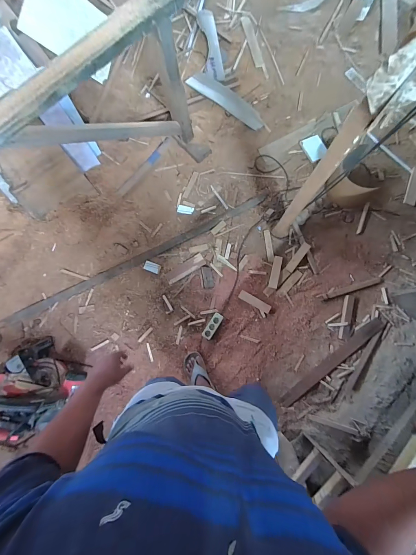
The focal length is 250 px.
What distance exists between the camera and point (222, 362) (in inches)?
58.66

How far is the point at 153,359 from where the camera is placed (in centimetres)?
149.4

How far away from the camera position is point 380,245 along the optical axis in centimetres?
160.6

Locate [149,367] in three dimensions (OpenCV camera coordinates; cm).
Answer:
(-34.8, 53.4, 148.0)

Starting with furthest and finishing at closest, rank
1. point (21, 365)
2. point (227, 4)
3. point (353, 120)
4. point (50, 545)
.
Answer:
1. point (227, 4)
2. point (21, 365)
3. point (353, 120)
4. point (50, 545)

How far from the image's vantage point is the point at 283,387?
4.822 ft

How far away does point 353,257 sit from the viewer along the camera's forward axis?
160.7 cm

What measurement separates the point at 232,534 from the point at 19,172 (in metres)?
1.919

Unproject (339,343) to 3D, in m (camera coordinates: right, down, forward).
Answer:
(0.796, 0.401, 1.507)

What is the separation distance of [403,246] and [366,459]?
127.5 centimetres

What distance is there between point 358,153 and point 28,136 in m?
1.641

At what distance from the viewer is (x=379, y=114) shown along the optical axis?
0.664 metres

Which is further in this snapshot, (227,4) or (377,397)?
(227,4)

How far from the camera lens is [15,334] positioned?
152.4cm

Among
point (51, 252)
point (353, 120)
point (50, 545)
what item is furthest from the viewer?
point (51, 252)

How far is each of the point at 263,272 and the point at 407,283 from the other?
92.5 cm

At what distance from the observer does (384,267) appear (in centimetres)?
160.2

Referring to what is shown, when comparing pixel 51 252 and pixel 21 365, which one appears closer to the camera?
pixel 21 365

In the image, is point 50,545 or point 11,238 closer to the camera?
point 50,545

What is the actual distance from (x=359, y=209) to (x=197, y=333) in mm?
1325

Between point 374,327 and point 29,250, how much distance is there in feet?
7.189

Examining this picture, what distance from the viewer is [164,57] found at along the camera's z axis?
1137mm

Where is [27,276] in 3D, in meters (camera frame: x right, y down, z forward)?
(-1.156, -0.009, 1.588)
